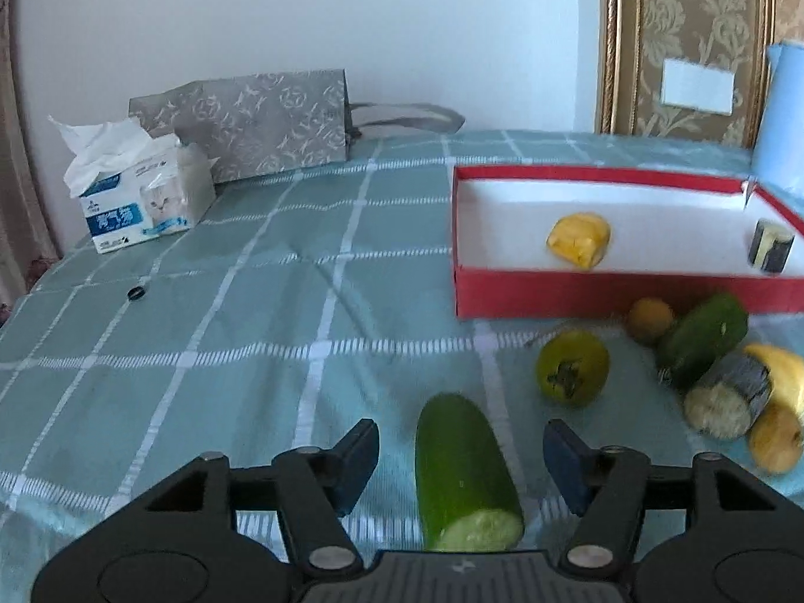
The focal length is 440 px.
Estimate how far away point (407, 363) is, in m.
0.226
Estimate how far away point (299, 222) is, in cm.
37.0
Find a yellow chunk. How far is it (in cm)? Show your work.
Location: (580, 239)
Edges: (553, 224), (605, 250)
Size in pixels = √((605 - 553)² + (250 - 224)²) = 58 px
Physical size ≈ 4.0 cm
Distance from the camera = focal length × physical size / size in pixels = 440 × 4.0 / 58 = 30.3 cm
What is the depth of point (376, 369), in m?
0.222
